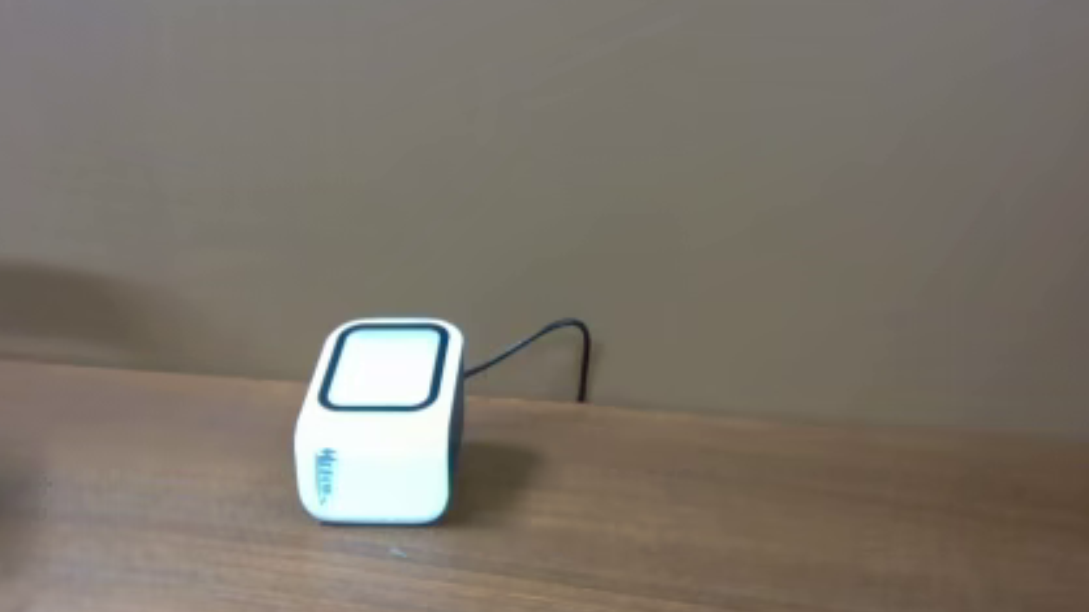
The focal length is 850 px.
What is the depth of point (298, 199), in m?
0.641
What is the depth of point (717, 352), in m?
0.612
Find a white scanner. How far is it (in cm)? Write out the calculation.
Position in the image: (379, 433)
Edge pixels: (298, 420), (462, 420)
Apparent size = 462 - 298 = 164 px
Physical size: about 9.4 cm
Distance = focal length * physical size / apparent size = 850 * 9.4 / 164 = 48.7 cm
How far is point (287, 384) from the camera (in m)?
0.699
